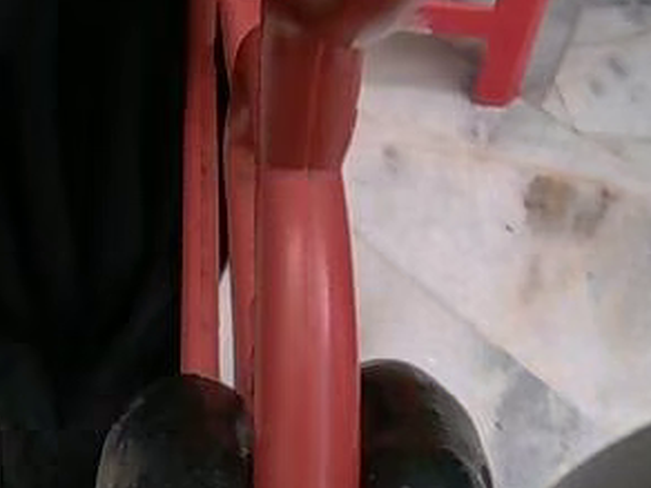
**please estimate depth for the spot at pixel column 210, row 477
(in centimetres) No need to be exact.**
7 centimetres.

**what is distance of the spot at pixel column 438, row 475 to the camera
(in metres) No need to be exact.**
0.07 metres.

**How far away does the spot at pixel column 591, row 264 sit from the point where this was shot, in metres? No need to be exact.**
1.07 metres.

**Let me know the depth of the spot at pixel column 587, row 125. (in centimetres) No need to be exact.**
118 centimetres.

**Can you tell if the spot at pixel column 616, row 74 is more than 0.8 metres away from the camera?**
Yes.

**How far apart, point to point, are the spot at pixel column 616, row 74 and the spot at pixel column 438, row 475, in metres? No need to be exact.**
1.24 metres.

